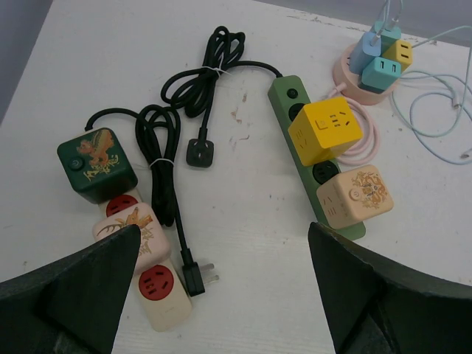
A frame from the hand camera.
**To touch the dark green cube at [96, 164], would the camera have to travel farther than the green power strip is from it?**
No

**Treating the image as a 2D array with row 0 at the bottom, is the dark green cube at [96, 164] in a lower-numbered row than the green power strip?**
Yes

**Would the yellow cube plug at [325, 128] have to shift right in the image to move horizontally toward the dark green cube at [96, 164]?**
No

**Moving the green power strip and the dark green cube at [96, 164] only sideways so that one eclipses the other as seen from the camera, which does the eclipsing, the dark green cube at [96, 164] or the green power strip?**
The dark green cube

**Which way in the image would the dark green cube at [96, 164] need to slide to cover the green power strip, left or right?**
Right

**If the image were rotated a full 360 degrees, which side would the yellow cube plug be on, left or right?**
Right

